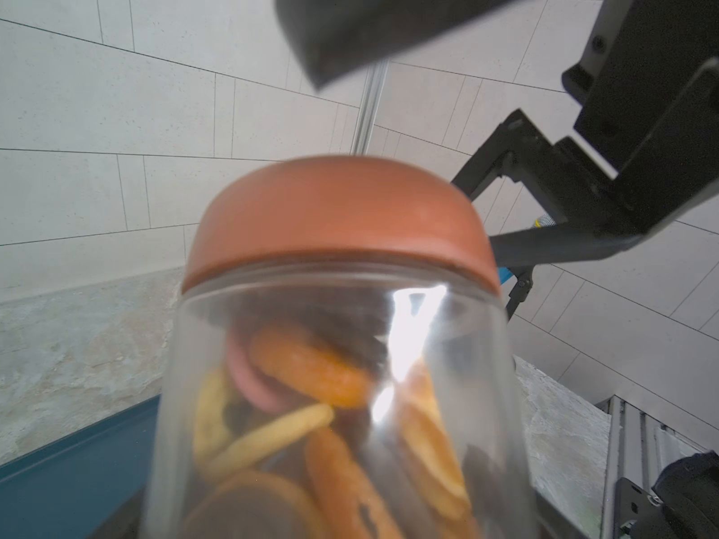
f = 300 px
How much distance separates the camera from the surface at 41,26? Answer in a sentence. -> From the lens, the surface at 41,26 is about 33.9 cm away.
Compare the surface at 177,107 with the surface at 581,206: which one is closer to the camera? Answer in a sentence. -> In the comparison between the surface at 177,107 and the surface at 581,206, the closer to the camera is the surface at 581,206.
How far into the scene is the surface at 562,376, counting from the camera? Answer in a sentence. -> The distance between the lens and the surface at 562,376 is 64.6 cm.
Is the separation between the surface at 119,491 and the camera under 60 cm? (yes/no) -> yes
